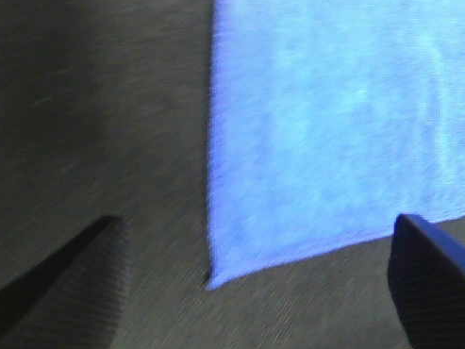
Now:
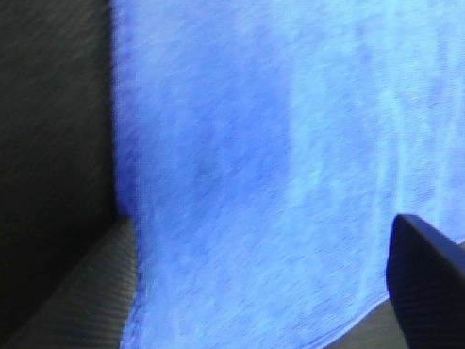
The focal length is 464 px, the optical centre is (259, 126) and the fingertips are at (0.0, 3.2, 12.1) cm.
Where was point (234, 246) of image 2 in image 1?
[294, 126]
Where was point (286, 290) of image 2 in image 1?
[335, 179]
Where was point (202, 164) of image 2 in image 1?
[270, 58]
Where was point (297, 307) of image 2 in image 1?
[345, 198]
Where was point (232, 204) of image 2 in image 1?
[293, 93]
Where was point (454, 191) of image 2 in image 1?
out of view
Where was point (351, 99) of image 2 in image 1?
[392, 36]
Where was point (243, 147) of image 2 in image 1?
[302, 53]
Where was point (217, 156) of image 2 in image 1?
[281, 53]
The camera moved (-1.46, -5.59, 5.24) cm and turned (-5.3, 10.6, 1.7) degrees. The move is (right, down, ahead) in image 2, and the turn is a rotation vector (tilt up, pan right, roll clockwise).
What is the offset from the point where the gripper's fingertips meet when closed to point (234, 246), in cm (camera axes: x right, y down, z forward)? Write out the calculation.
Same point in image 1: (294, 126)
Lens distortion: small
Without the rotation = (294, 126) rotated by (5.3, -10.6, -1.7) degrees = (207, 83)
Shift in y = 83 - 246 = -163 px
Pixels from centre = 83 - 126 = -43 px
Depth = (focal length * move down - pixels from centre * move ahead) / shift = (464 * (-5.59) - (-43) * 5.24) / (-163) = (-2593.76 - (-225.32)) / (-163) = -2368.44 / (-163) = 14.5 cm
Right of the camera = (x - centre x) * depth / focal length = (234 - 259) * 14.5 / 464 = -0.8 cm
Down from the camera = (y - centre y) * depth / focal length = (246 - 126) * 14.5 / 464 = 3.8 cm
Offset = (right, down, depth) - fingertips = (-0.8, 3.8, 14.5) - (0.0, 3.2, 12.1) = (-0.8, 0.6, 2.4) cm
Between the fingers? no
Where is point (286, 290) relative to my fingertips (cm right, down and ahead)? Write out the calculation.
Same point in image 1: (335, 179)
Lens distortion: small
Without the rotation = (335, 179) rotated by (5.3, -10.6, -1.7) degrees = (249, 134)
Shift in y = 134 - 290 = -156 px
Pixels from centre = 134 - 126 = 8 px
Depth = (focal length * move down - pixels from centre * move ahead) / shift = (464 * (-5.59) - 8 * 5.24) / (-156) = (-2593.76 - 41.92) / (-156) = -2635.68 / (-156) = 16.9 cm
Right of the camera = (x - centre x) * depth / focal length = (286 - 259) * 16.9 / 464 = 1.0 cm
Down from the camera = (y - centre y) * depth / focal length = (290 - 126) * 16.9 / 464 = 6.0 cm
Offset = (right, down, depth) - fingertips = (1.0, 6.0, 16.9) - (0.0, 3.2, 12.1) = (1.0, 2.8, 4.8) cm
Between the fingers? no
